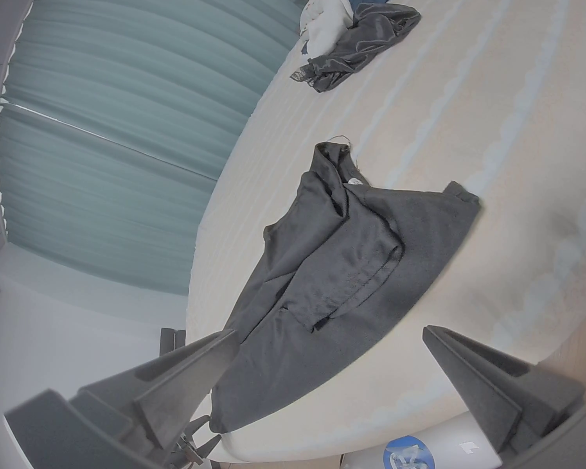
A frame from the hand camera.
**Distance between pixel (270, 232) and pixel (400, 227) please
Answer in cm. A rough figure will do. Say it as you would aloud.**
Twenty centimetres

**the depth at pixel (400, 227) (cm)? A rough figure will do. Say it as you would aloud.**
Fourteen centimetres

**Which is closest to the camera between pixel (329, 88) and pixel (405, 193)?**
Pixel (405, 193)

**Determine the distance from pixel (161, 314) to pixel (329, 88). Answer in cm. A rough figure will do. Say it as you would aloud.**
Two hundred sixty-five centimetres

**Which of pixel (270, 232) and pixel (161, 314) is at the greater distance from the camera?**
Pixel (161, 314)

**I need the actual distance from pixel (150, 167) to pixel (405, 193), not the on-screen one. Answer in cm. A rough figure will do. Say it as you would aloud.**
One hundred eighty-nine centimetres

